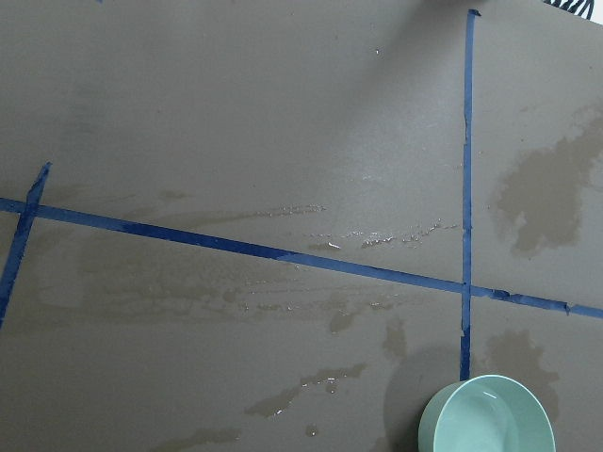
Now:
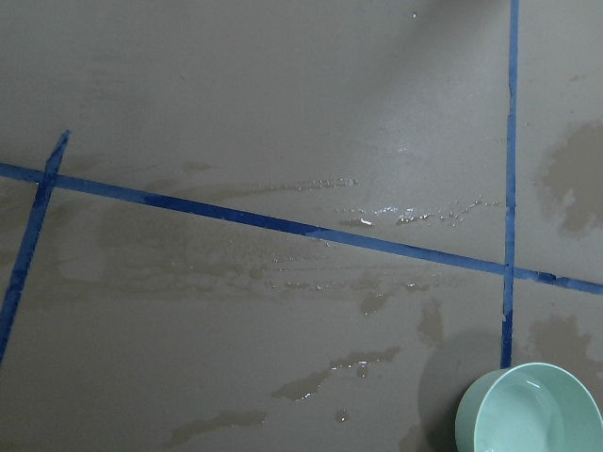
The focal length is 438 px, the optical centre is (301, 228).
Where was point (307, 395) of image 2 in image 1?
[279, 411]
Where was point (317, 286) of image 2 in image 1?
[288, 307]
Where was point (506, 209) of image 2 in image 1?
[463, 231]
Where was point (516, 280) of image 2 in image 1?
[473, 297]
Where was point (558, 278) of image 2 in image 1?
[511, 295]
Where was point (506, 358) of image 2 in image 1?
[465, 371]
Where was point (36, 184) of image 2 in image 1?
[17, 214]
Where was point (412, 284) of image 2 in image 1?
[376, 304]
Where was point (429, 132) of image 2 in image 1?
[391, 161]
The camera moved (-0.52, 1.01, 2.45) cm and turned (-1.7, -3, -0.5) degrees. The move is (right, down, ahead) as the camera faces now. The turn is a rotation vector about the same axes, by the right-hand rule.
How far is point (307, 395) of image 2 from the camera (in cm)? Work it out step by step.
Match in image 1: (279, 411)
Lens distortion: small
Without the rotation = (279, 411) rotated by (1.7, 3, 0.5) degrees = (301, 396)
Disparity in x = 301 - 307 = -6 px, too small to triangulate
Depth by eye: about 34.1 cm
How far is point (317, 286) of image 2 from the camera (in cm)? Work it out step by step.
Match in image 1: (288, 307)
Lens distortion: small
Without the rotation = (288, 307) rotated by (1.7, 3, 0.5) degrees = (310, 294)
Disparity in y = 294 - 286 = 8 px, too small to triangulate
Depth by eye: about 35.9 cm
